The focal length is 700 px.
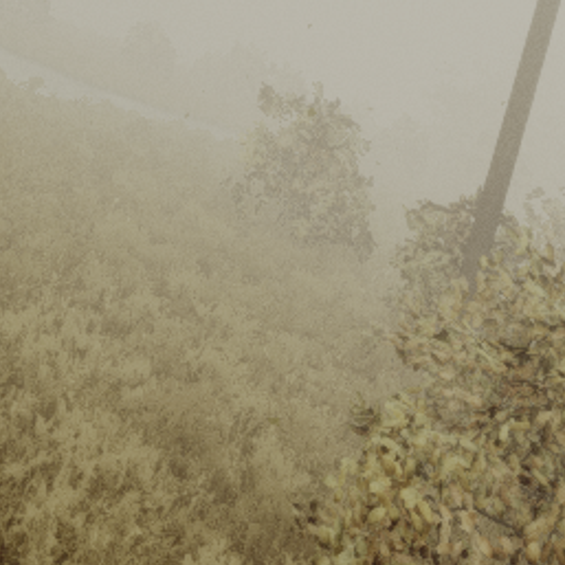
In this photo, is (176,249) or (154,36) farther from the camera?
(154,36)

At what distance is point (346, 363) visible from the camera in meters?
8.64

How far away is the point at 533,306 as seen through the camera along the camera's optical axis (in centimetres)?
431

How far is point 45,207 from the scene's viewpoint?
329 inches

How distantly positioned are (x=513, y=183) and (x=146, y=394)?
27.1m

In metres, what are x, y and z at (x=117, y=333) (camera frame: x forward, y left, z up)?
(7.53, 1.70, -0.45)

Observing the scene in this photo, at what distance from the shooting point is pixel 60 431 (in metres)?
4.88

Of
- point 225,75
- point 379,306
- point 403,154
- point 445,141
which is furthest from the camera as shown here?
point 445,141

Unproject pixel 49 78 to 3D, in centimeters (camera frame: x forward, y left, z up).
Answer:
(2138, 737, 650)

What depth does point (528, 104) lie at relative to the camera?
788 centimetres

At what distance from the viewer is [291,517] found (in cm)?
508

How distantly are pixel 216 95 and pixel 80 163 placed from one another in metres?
19.5

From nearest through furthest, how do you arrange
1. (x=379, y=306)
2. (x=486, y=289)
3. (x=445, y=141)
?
1. (x=486, y=289)
2. (x=379, y=306)
3. (x=445, y=141)

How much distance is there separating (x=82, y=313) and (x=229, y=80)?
98.4ft

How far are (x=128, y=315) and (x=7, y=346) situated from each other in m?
1.43

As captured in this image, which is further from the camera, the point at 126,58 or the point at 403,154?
the point at 403,154

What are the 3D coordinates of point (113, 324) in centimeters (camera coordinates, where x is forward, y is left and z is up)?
(751, 175, -37)

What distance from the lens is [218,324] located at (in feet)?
25.3

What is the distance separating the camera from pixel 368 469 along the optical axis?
4.59m

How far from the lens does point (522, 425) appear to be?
170 inches

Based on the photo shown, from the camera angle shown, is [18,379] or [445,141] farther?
[445,141]
